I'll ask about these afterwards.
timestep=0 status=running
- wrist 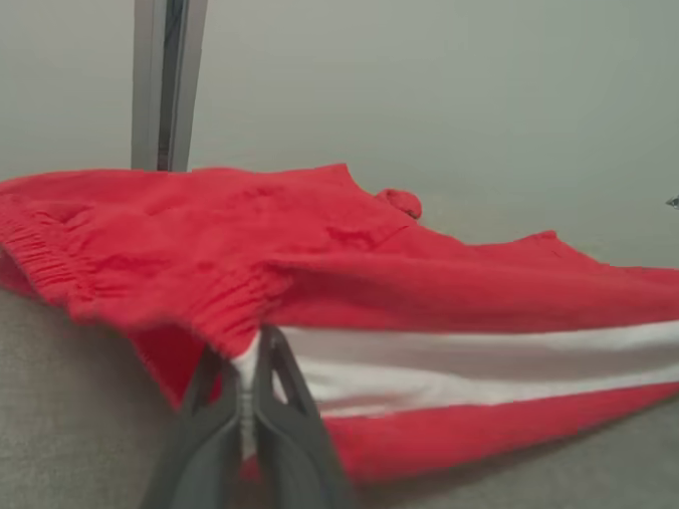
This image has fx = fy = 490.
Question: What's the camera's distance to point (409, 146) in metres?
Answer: approximately 0.736 m

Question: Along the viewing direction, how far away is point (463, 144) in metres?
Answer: approximately 0.778 m

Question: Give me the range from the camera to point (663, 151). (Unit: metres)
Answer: approximately 0.990 m

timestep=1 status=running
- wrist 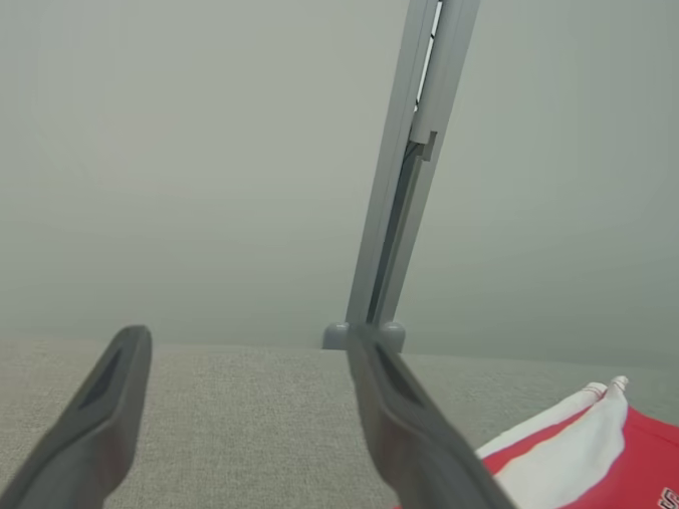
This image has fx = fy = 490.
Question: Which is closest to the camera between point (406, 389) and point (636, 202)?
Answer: point (406, 389)

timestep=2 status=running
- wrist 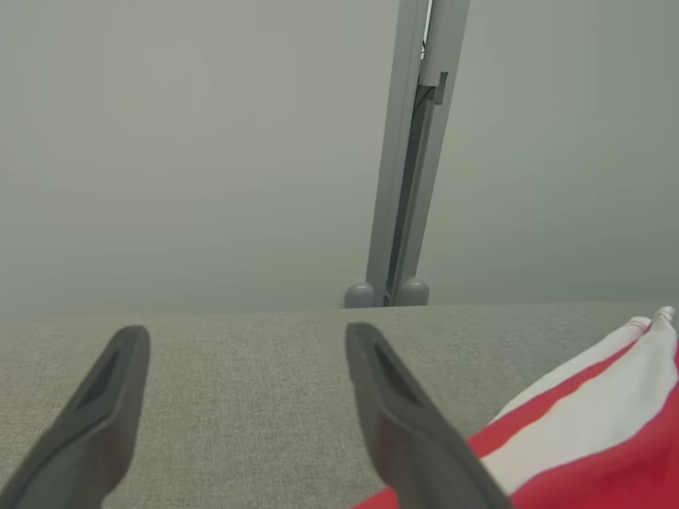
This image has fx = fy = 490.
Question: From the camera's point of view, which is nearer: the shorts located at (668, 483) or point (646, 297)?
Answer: the shorts located at (668, 483)

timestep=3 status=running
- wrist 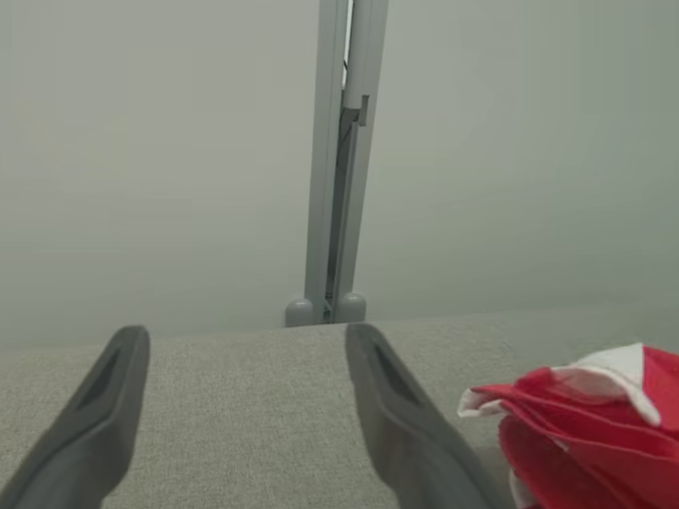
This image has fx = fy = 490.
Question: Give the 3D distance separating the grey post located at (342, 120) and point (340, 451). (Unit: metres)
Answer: approximately 0.447 m

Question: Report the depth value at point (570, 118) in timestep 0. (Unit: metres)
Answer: approximately 0.841 m

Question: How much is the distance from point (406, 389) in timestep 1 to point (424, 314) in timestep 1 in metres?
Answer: approximately 0.652 m

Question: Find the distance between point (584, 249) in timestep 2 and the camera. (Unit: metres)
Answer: approximately 0.730 m

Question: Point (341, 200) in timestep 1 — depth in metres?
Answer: approximately 0.633 m

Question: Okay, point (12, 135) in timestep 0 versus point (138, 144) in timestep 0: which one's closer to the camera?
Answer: point (12, 135) in timestep 0

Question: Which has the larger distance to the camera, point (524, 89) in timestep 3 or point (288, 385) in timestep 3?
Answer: point (524, 89) in timestep 3

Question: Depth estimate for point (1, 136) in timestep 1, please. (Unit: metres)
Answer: approximately 0.529 m

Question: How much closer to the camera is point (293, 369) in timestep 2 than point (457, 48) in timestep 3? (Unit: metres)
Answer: 0.310 m

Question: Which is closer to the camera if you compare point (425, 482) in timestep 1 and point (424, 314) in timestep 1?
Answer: point (425, 482) in timestep 1

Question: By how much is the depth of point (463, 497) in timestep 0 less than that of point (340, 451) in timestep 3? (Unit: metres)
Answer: 0.076 m

